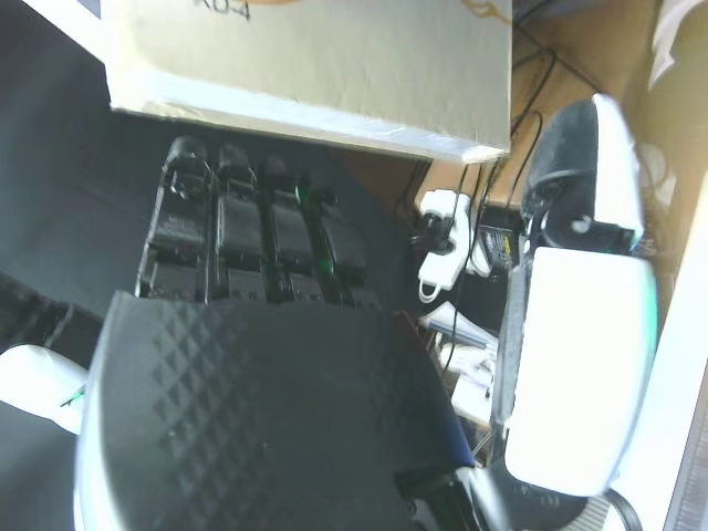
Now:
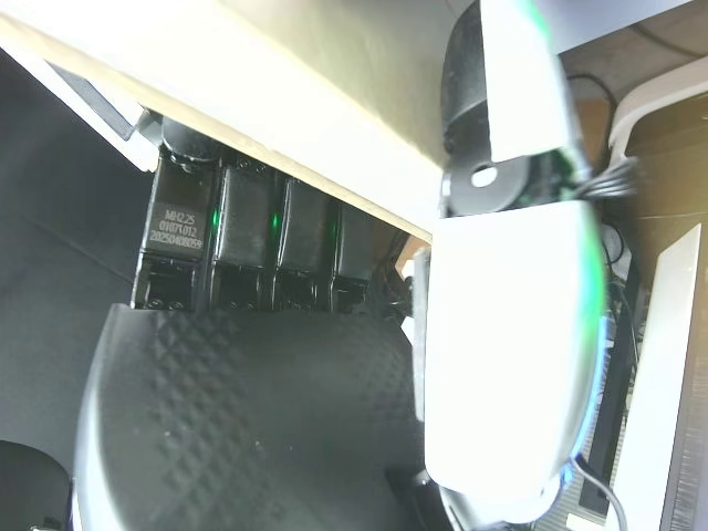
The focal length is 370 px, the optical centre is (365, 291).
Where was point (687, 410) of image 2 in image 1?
out of view
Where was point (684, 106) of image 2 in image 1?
out of view
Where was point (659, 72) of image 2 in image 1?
out of view
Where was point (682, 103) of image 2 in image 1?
out of view
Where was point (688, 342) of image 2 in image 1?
out of view
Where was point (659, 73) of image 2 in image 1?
out of view
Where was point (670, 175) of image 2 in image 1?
out of view
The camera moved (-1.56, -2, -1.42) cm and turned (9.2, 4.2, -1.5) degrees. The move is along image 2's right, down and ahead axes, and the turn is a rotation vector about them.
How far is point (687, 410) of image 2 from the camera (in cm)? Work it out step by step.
Same point in image 1: out of view, so can't triangulate
Estimated depth ≈ 49.9 cm
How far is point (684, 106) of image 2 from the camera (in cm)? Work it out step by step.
Same point in image 1: out of view, so can't triangulate
Estimated depth ≈ 57.8 cm
